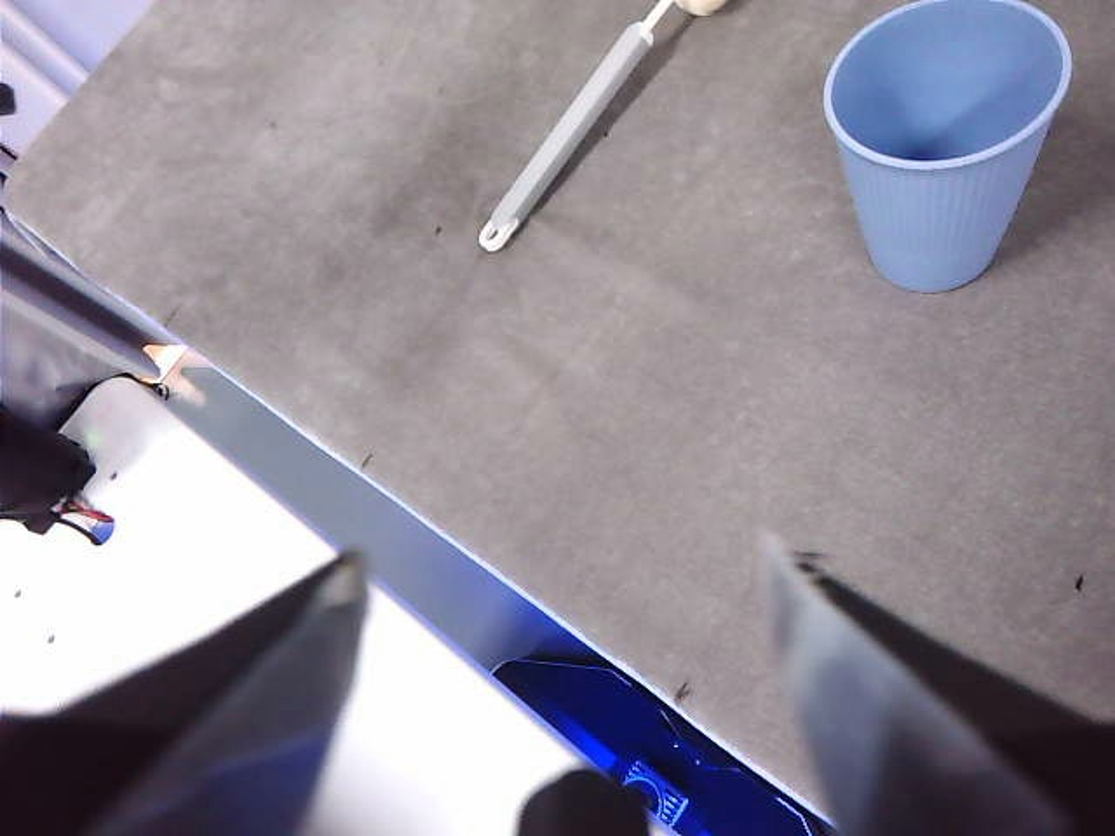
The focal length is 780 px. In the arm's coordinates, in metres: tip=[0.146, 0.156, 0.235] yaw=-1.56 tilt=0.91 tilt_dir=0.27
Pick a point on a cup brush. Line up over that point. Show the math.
Cup brush: at (568, 143)
Spot straight below the gripper: (741, 728)
Error right in the picture ≈ -0.067 m
Error up in the picture ≈ 0.328 m
Picture right, in the arm's axes = (cos(yaw), sin(yaw)) = (cos(-1.56), sin(-1.56)) = (0.011, -1.000)
Picture up, in the arm's axes = (-sin(yaw), cos(yaw)) = (1.000, 0.011)
Move = error right × picture right + error up × picture up = -0.067 × (0.011, -1.000) + 0.328 × (1.000, 0.011) = (0.327, 0.071) m
Target = tip + move = (0.146, 0.156) + (0.327, 0.071) = (0.473, 0.227) m
Distance to move = √(0.327² + 0.071²) = 0.335 m
Lined up before moving (within 0.02 m)? 0.335 ≥ 0.02, so no
